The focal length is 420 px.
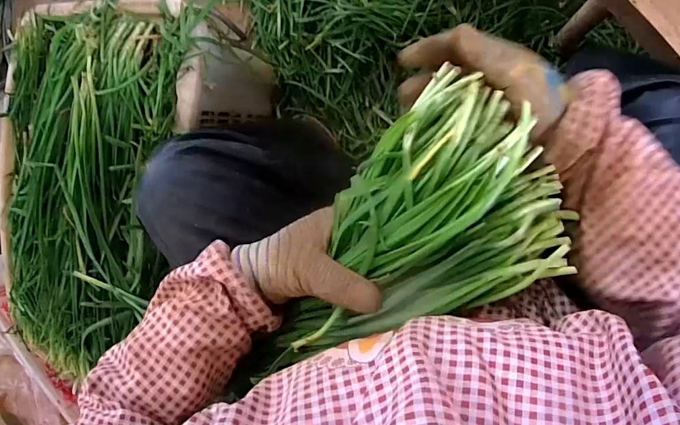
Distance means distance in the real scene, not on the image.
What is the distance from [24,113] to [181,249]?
0.518 meters

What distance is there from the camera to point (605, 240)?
0.850 ft

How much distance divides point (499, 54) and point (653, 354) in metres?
0.227

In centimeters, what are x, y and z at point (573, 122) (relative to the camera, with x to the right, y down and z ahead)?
(15.4, -5.8, 23.9)

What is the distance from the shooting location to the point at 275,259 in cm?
31.3

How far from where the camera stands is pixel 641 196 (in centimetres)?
22.9

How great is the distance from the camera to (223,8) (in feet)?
2.640

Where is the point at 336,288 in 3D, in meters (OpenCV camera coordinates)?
(-0.003, 0.054, 0.293)

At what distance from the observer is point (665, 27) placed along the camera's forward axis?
27.6 centimetres

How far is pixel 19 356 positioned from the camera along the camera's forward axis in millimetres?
716

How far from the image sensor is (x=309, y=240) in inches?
12.64

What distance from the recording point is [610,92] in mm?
238

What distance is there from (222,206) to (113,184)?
0.244 metres

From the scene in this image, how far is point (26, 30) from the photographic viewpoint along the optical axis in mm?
513

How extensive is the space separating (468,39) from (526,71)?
0.044 metres

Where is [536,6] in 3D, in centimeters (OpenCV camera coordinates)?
(34.9, -36.5, 61.3)
